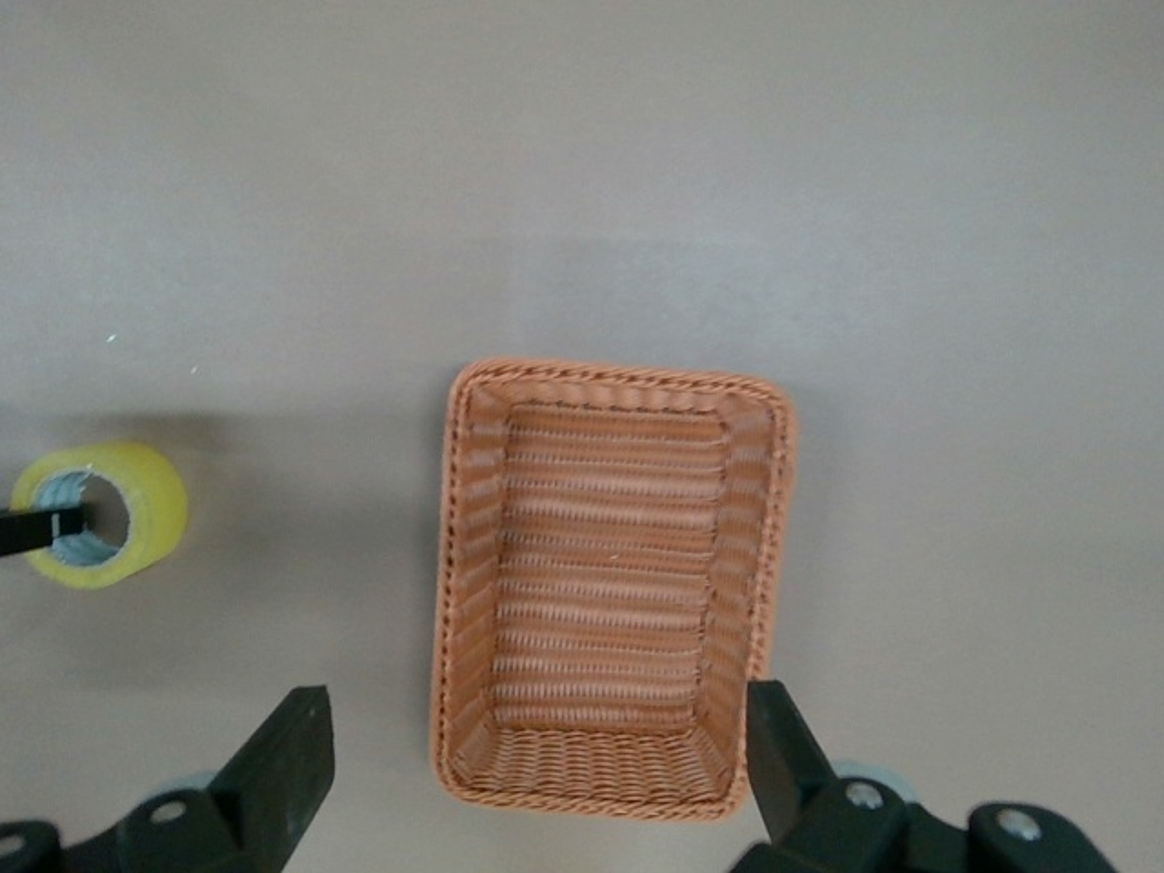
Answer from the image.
If the image were flipped top to bottom before planning, on which side, right or left, would the tape appear? Left.
Starting from the middle of the photo, should the arm slide left or right to touch the tape? Left.
